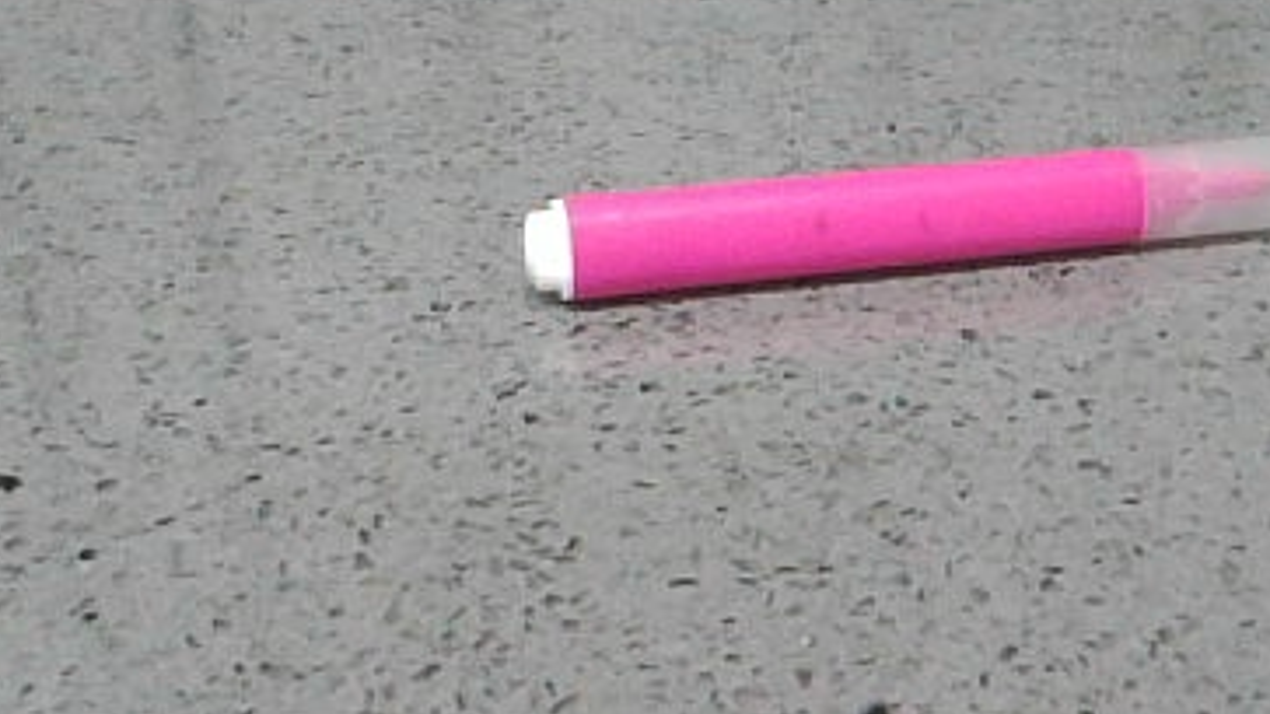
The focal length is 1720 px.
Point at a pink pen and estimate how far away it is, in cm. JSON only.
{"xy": [621, 243], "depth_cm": 25.5}
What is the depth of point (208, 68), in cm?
32.6
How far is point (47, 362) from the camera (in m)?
0.245
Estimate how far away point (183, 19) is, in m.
0.345
